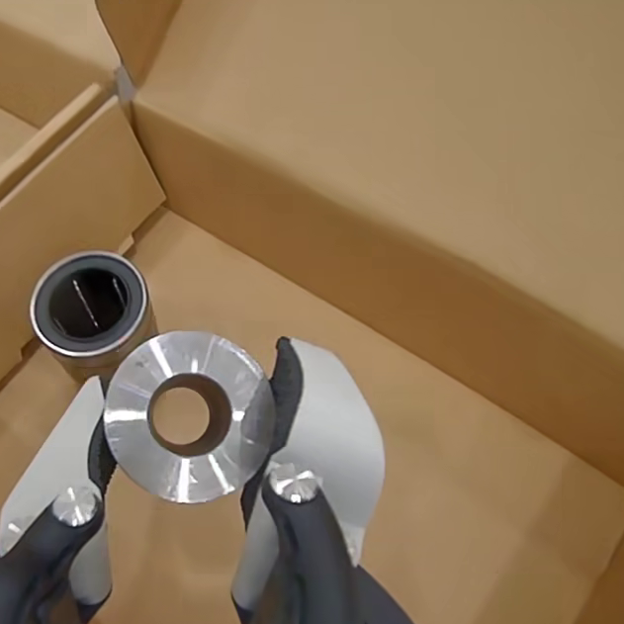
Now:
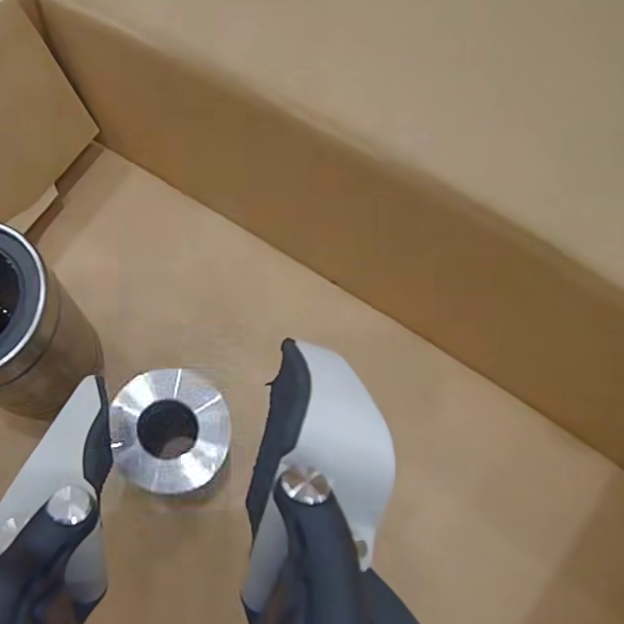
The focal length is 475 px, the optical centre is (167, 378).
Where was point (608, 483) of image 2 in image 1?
[566, 466]
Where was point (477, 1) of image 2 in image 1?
[437, 119]
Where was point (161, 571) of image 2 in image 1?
[209, 528]
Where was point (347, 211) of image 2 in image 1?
[353, 255]
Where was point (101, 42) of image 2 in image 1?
[179, 136]
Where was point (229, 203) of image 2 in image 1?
[266, 251]
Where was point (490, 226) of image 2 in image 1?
[450, 263]
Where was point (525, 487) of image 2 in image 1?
[497, 467]
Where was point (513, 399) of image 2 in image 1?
[486, 400]
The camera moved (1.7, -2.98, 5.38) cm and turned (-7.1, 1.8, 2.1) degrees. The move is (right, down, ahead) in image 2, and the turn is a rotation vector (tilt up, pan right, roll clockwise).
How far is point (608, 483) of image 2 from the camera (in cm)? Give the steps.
Same point in image 1: (566, 466)
Lens distortion: too large to triangulate
Depth by eye ≈ 15.8 cm
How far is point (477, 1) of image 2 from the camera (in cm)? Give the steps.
Same point in image 1: (437, 119)
Lens distortion: too large to triangulate
Depth by eye ≈ 10.8 cm
